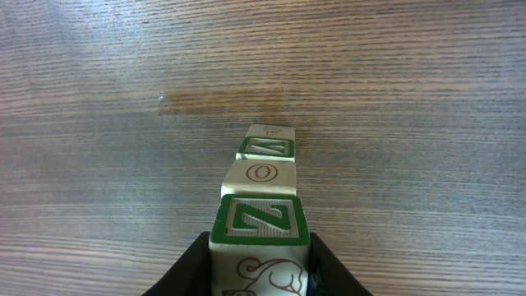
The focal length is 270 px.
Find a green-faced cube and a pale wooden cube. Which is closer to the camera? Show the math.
Green-faced cube: at (260, 239), depth ~ 7.9 cm
Pale wooden cube: at (261, 177), depth ~ 11.5 cm
Depths: 7.9 < 11.5
Closer to the camera: green-faced cube
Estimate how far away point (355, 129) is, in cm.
18.4
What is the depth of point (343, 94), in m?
0.177
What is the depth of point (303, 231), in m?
0.083
